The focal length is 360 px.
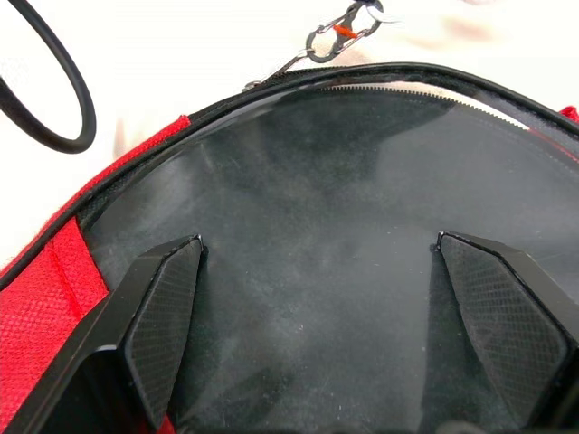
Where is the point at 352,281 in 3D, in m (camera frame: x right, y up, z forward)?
(0.019, -0.018, 0.101)

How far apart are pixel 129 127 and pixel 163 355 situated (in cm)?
10.7

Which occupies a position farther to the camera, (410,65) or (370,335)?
(410,65)

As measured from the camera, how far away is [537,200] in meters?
0.110

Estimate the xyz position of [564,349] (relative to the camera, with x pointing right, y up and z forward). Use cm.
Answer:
(4.6, -2.2, 5.8)

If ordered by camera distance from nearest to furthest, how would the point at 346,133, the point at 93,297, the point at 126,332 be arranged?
the point at 126,332 < the point at 93,297 < the point at 346,133

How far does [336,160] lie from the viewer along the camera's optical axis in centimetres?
11.9

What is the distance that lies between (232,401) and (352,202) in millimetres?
66

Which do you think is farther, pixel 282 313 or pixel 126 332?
pixel 282 313

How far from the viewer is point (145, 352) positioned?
0.213ft

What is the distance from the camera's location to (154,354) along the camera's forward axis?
0.068 m

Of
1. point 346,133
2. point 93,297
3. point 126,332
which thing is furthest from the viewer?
point 346,133

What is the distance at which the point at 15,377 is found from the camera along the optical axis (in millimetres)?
85

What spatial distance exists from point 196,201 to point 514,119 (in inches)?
4.48

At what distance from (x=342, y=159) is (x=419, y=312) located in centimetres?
5.3

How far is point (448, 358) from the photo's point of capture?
8.9 cm

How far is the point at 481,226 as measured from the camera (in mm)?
108

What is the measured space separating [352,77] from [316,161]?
0.038 metres

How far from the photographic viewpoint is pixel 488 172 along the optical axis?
0.115 m

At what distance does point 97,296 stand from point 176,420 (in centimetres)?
3.7

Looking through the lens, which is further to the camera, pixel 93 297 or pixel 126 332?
pixel 93 297

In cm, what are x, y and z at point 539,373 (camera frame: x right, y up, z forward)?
(4.6, -2.8, 6.3)

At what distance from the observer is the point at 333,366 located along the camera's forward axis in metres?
0.090
